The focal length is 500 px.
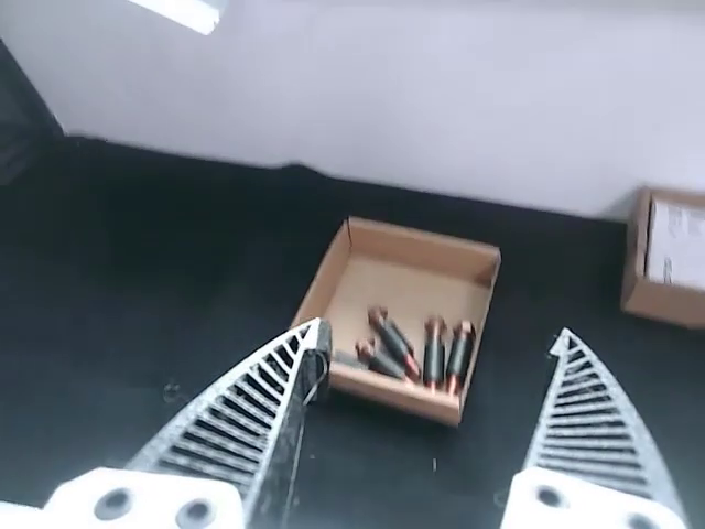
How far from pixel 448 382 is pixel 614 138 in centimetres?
27.5

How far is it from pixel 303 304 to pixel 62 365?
0.26 m

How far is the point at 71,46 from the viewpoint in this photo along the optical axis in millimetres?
620

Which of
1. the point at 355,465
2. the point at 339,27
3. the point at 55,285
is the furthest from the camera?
the point at 55,285

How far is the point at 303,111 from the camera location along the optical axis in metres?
0.57

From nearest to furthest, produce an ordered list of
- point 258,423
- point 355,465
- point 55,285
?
point 258,423, point 355,465, point 55,285

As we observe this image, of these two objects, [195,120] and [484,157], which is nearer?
[484,157]

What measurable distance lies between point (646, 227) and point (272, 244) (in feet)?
1.24

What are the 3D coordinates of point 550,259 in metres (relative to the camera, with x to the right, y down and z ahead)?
(0.185, -0.005, 0.502)

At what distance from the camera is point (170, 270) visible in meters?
0.56

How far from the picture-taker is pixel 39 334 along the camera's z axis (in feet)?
1.72

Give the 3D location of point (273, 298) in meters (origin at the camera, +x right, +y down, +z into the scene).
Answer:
(-0.096, 0.034, 0.512)

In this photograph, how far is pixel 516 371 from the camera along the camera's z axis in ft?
1.41

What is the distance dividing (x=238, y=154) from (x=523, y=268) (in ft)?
1.31

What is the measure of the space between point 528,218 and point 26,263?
0.59 metres

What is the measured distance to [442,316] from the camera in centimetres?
47.2

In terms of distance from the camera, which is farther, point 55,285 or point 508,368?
point 55,285

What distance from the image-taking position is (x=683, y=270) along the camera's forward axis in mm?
420

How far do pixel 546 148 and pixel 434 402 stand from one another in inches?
11.02

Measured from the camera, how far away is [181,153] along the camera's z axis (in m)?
0.70

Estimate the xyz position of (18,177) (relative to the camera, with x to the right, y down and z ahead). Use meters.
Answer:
(-0.497, -0.124, 0.710)

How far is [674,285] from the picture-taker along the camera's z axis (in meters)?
0.41

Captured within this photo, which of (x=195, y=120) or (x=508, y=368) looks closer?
(x=508, y=368)
